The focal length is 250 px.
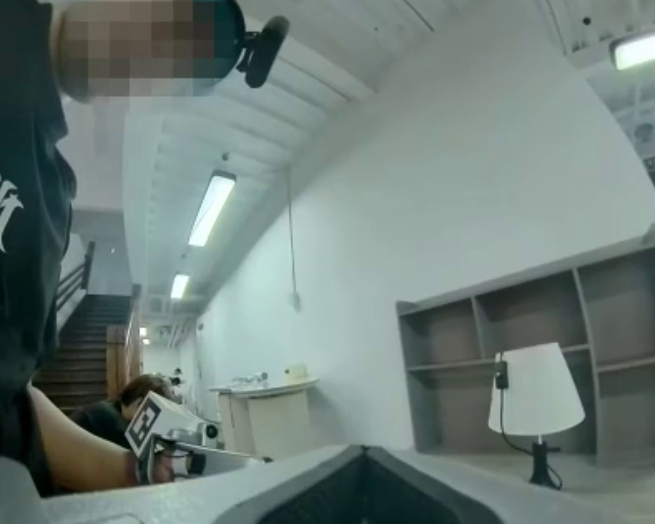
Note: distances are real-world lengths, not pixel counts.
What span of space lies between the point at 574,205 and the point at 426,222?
579 mm

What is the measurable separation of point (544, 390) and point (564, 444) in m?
0.435

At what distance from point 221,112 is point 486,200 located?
71.67 inches

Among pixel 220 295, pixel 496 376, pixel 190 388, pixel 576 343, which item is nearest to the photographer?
pixel 496 376

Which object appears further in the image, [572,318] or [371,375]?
[371,375]

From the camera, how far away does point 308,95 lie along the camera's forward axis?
5.629 ft

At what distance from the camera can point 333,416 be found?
1279 mm

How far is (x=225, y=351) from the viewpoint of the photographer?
9.606 feet

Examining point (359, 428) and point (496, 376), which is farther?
point (359, 428)

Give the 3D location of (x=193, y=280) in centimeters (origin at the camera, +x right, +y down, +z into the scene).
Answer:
(-216.8, 23.1, 391.9)

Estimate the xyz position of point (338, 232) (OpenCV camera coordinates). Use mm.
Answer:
(63, -180, 1523)

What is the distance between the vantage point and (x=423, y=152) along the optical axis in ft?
3.717

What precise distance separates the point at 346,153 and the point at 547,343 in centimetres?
150.6

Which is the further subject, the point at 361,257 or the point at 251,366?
the point at 251,366

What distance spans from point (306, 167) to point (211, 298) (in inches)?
101.68

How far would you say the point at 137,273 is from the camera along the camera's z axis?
3.085 meters

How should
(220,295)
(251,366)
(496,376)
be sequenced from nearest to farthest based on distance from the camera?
1. (496,376)
2. (251,366)
3. (220,295)

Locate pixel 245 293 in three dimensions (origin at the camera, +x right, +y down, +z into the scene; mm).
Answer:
(-859, 309, 2579)

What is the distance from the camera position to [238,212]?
8.996 ft

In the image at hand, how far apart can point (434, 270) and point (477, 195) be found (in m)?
0.346

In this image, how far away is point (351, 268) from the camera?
1.375m

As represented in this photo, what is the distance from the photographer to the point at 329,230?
1591 mm

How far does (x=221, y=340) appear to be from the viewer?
307.9cm
